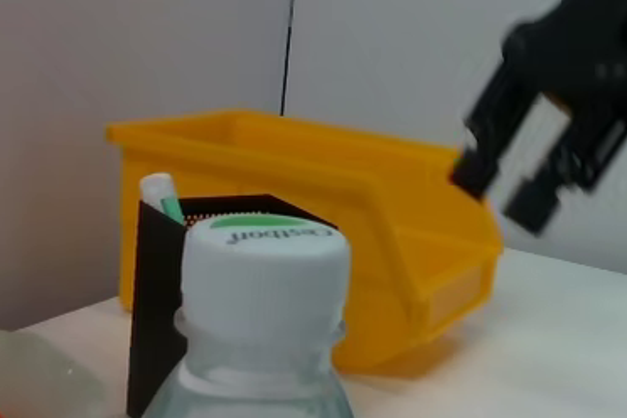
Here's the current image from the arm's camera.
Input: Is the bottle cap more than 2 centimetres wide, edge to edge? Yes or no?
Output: yes
